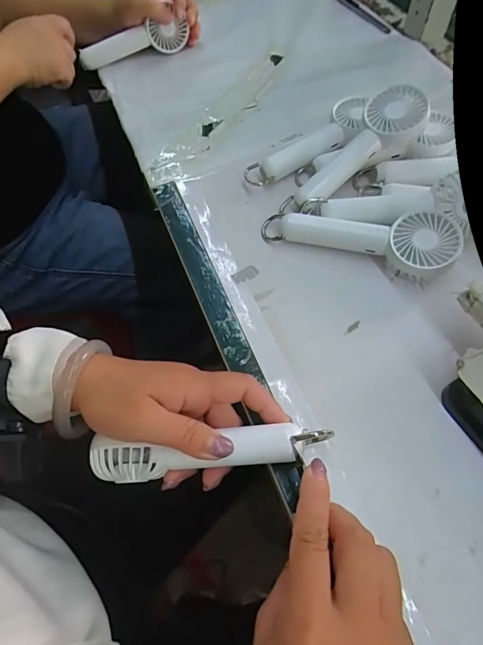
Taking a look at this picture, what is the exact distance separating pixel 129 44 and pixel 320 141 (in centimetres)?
32.0

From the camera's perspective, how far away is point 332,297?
339mm

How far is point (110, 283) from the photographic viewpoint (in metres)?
0.644

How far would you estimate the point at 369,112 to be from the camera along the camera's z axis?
14.99 inches

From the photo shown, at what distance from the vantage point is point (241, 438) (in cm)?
26.6

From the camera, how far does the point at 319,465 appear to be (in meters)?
0.237

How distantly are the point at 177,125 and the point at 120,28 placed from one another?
0.570 ft

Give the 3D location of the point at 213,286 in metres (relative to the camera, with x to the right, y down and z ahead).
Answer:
(-0.025, -0.031, 0.353)

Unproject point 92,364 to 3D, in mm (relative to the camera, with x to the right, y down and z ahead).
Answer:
(-101, 29, 274)

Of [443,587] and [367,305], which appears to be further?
[367,305]

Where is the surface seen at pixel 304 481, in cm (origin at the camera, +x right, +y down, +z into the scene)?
(3.6, 9.1, 23.1)

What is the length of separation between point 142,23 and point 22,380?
493 mm

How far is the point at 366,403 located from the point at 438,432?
0.167ft

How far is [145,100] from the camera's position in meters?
0.500

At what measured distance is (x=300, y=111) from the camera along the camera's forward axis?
47.3 cm

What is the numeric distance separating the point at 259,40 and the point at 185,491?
58.4 cm

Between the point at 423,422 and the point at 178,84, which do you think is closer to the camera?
the point at 423,422

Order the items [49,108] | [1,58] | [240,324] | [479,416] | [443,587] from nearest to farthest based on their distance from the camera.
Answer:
1. [443,587]
2. [479,416]
3. [240,324]
4. [1,58]
5. [49,108]

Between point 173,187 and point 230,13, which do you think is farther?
point 230,13

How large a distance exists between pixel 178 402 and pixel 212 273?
138 mm

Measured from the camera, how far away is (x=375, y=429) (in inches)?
11.22

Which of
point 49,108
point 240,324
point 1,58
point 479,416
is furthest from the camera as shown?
point 49,108

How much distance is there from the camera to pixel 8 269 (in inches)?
22.62
